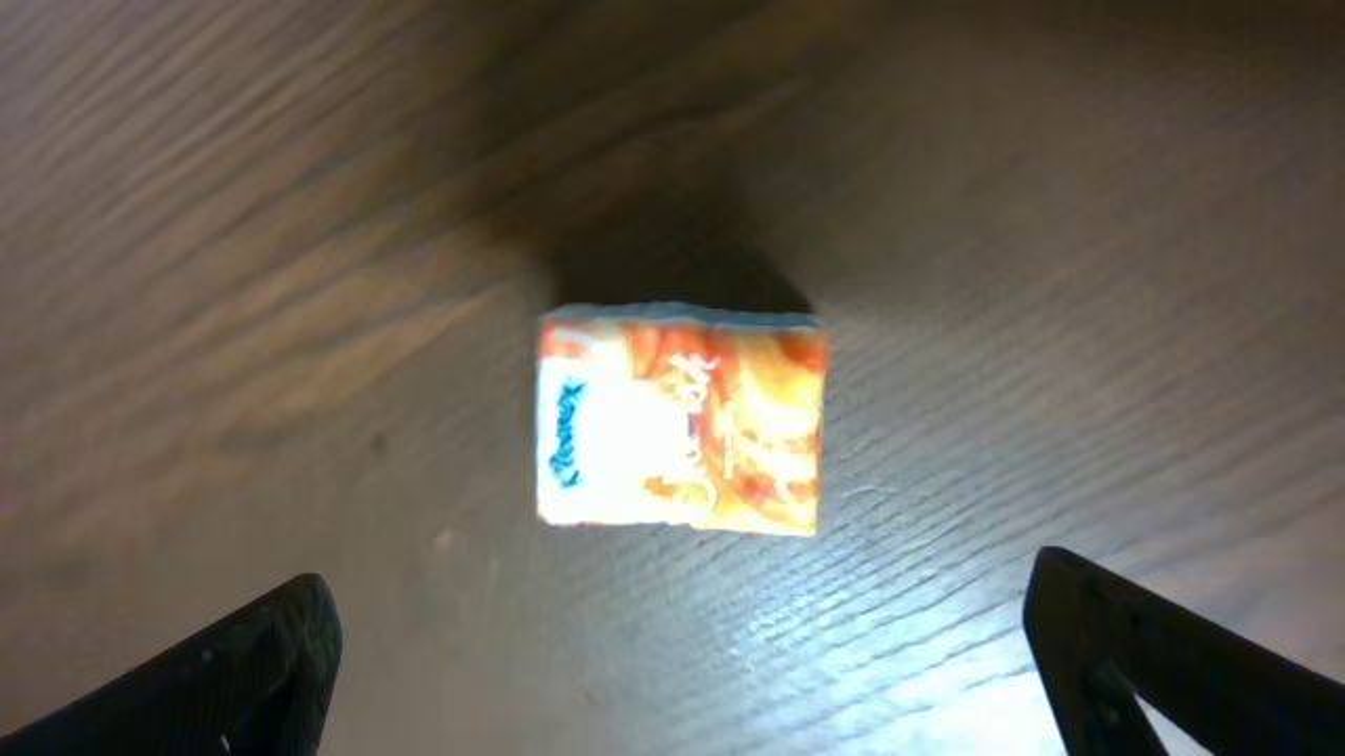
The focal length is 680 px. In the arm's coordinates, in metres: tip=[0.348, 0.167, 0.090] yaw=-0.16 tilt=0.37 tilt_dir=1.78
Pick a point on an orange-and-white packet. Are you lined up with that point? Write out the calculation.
Orange-and-white packet: at (679, 385)
Going straight down, the gripper lands at: (709, 494)
Error right in the picture: about -0.007 m
Error up in the picture: about 0.026 m
Picture right, in the arm's axes = (cos(yaw), sin(yaw)) = (cos(-0.16), sin(-0.16)) = (0.987, -0.159)
Picture up, in the arm's axes = (-sin(yaw), cos(yaw)) = (0.159, 0.987)
Move = error right * picture right + error up * picture up = -0.007 * (0.987, -0.159) + 0.026 * (0.159, 0.987) = (-0.003, 0.027) m
Target = tip + move = (0.348, 0.167) + (-0.003, 0.027) = (0.345, 0.194) m
Length of the move = sqrt((-0.003)^2 + 0.027^2) = 0.027 m
Lined up (within 0.02 m)? 0.027 >= 0.02, so no
